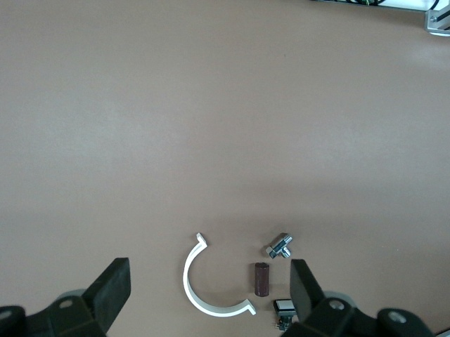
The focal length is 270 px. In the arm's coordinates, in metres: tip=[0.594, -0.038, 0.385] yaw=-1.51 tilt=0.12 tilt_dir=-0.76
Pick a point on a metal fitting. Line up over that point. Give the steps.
Metal fitting: pixel (277, 248)
Where the gripper would land: (205, 201)
Gap right in the picture ≈ 0.142 m
Gap up in the picture ≈ -0.100 m
Picture right, in the arm's axes = (cos(yaw), sin(yaw)) = (cos(-1.51), sin(-1.51)) = (0.061, -0.998)
Picture up, in the arm's axes = (-sin(yaw), cos(yaw)) = (0.998, 0.061)
Move = gap right × picture right + gap up × picture up = 0.142 × (0.061, -0.998) + (-0.100) × (0.998, 0.061) = (-0.091, -0.148) m
New position = tip + move = (0.594, -0.038) + (-0.091, -0.148) = (0.503, -0.186) m
Length of the move = √((-0.091)² + (-0.148)²) = 0.174 m
Lined up before the move (within 0.02 m)? 0.174 ≥ 0.02, so no
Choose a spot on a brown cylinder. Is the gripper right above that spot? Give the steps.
Brown cylinder: pixel (261, 268)
Where the gripper would land: (205, 201)
Gap right in the picture ≈ 0.109 m
Gap up in the picture ≈ -0.137 m
Picture right, in the arm's axes = (cos(yaw), sin(yaw)) = (cos(-1.51), sin(-1.51)) = (0.061, -0.998)
Picture up, in the arm's axes = (-sin(yaw), cos(yaw)) = (0.998, 0.061)
Move = gap right × picture right + gap up × picture up = 0.109 × (0.061, -0.998) + (-0.137) × (0.998, 0.061) = (-0.130, -0.117) m
New position = tip + move = (0.594, -0.038) + (-0.130, -0.117) = (0.464, -0.155) m
Length of the move = √((-0.130)² + (-0.117)²) = 0.175 m
Lined up (within 0.02 m)? 0.175 ≥ 0.02, so no
